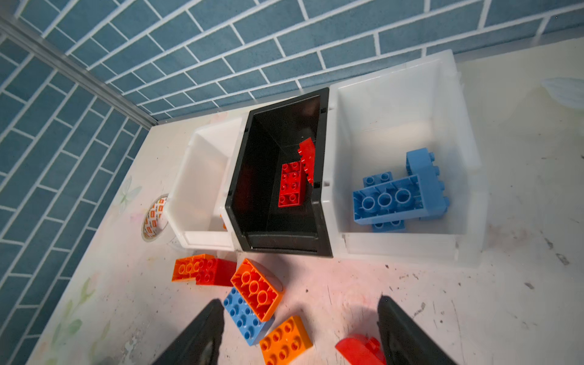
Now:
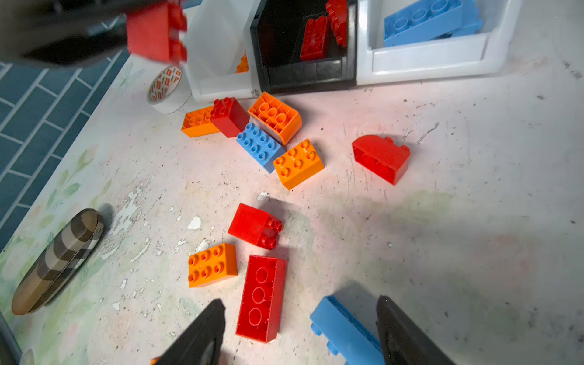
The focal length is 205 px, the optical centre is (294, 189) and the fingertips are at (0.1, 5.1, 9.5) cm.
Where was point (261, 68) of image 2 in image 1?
[239, 236]
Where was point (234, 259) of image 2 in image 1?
out of view
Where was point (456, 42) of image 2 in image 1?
[426, 237]
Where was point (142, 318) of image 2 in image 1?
out of view
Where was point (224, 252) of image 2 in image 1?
out of view
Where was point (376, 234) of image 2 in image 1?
out of view
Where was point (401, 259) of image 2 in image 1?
out of view
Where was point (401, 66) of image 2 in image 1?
[375, 248]
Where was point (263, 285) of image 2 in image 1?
out of view
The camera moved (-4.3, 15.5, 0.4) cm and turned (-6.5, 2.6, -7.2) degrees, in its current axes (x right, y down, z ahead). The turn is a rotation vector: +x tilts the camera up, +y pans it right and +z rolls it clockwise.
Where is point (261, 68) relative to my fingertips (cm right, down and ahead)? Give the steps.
Same point in image 1: (239, 236)
Lens distortion: small, but non-square pixels can throw off triangulation
Depth by eye ≈ 25.5 cm
Right of the camera ≈ -4.2 cm
Down from the camera ≈ -14.0 cm
Offset = (right, down, depth) - fingertips = (-4.2, -14.0, 25.5) - (0.1, 5.1, 9.5) = (-4.3, -19.1, 16.0) cm
Would closing now pinch that exact spot? no
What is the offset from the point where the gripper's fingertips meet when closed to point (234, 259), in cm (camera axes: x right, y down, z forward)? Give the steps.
Same point in image 1: out of view, so can't triangulate
Depth by eye ≈ 22.9 cm
Right of the camera ≈ -6.7 cm
Down from the camera ≈ 7.3 cm
Offset = (right, down, depth) - fingertips = (-6.7, 7.3, 22.9) - (0.1, 5.1, 9.5) = (-6.8, 2.2, 13.4) cm
Would closing now pinch that exact spot? no
